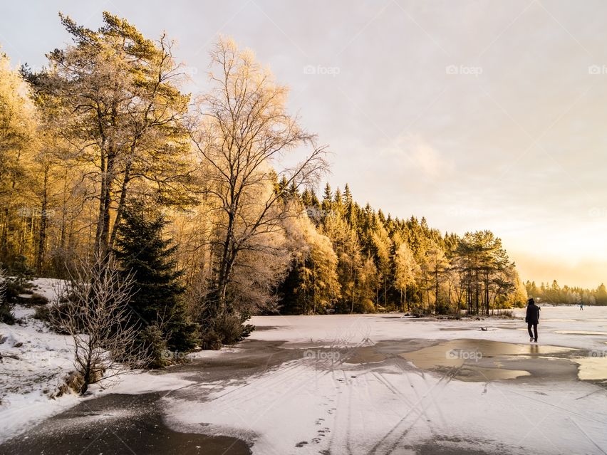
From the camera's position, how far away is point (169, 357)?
39.8ft

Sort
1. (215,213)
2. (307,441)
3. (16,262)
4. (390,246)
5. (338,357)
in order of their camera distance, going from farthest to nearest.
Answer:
(390,246) > (215,213) > (16,262) > (338,357) > (307,441)

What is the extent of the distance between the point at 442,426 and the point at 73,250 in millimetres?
15678

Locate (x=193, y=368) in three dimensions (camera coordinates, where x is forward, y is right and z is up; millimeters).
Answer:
(11263, -3477, -4466)

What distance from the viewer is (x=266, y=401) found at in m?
7.51

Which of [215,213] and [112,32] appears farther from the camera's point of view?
[215,213]

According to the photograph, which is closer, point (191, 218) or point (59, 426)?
point (59, 426)

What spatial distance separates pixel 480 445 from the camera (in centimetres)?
525

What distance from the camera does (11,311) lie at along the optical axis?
1288 centimetres

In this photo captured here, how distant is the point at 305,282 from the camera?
49.2 metres

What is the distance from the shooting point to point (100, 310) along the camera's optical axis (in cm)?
785

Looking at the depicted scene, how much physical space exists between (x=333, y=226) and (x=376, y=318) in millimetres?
19985

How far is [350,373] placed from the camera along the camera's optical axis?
33.3 feet

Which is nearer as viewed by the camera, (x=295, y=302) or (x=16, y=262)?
(x=16, y=262)

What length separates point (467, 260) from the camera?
168 feet

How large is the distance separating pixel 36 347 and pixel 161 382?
4.14 m

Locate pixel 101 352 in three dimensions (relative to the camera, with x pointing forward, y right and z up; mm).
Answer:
(8467, -4785, -2958)

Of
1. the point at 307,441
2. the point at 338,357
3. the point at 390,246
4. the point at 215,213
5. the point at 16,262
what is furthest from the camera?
the point at 390,246

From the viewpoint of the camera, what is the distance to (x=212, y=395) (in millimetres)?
8041

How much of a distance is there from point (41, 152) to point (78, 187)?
1854 millimetres

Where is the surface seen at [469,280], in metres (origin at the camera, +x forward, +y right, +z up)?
(49.52, 23.40, -7.42)

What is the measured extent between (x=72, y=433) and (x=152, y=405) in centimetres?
166

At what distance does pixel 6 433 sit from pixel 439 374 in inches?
377
